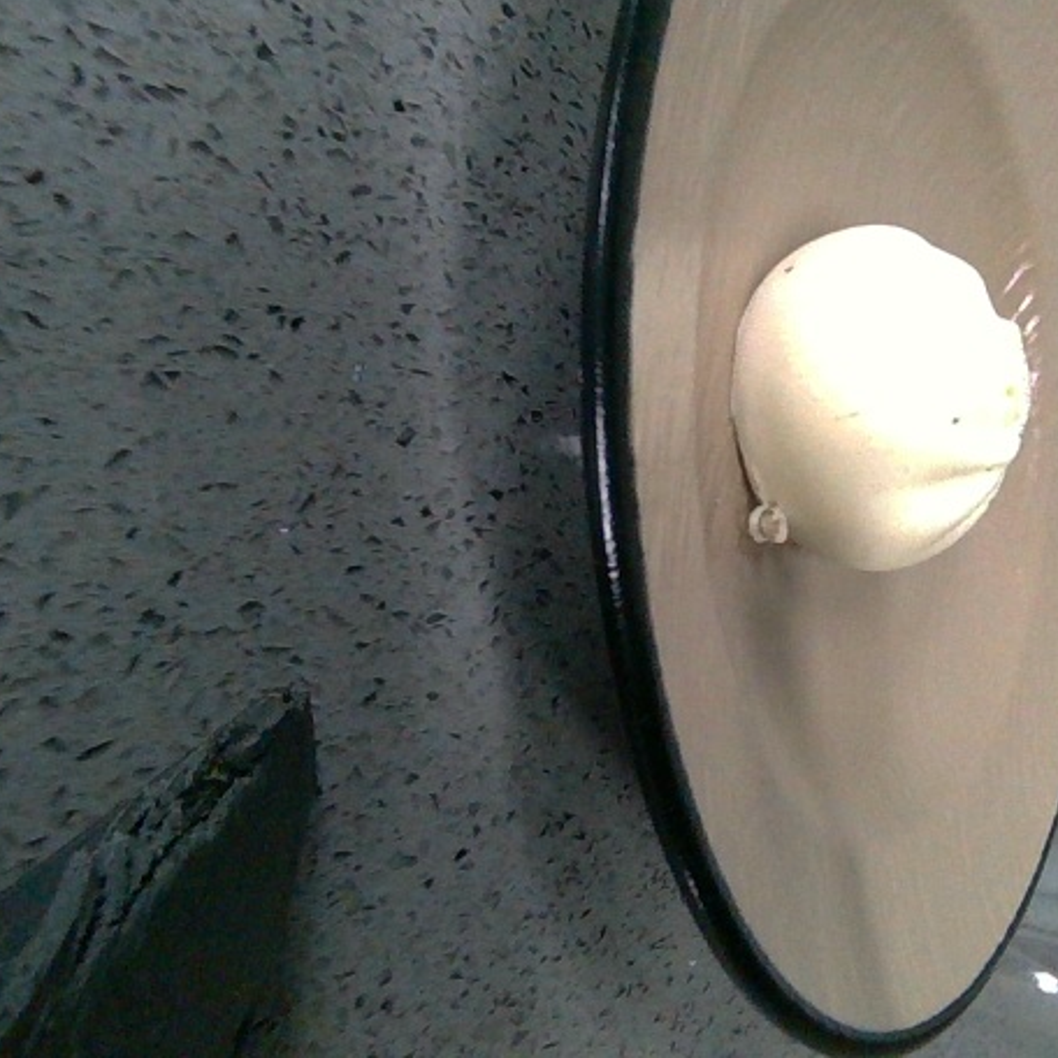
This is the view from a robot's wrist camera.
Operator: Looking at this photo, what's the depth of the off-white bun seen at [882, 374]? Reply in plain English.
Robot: It's 13.7 centimetres away.
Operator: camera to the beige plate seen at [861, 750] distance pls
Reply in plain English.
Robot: Roughly 18.4 centimetres from the viewpoint.
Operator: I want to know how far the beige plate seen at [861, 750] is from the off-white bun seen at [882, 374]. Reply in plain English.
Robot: Best guess: 8.4 centimetres.
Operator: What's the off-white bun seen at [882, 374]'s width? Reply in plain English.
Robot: Roughly 4.7 centimetres.
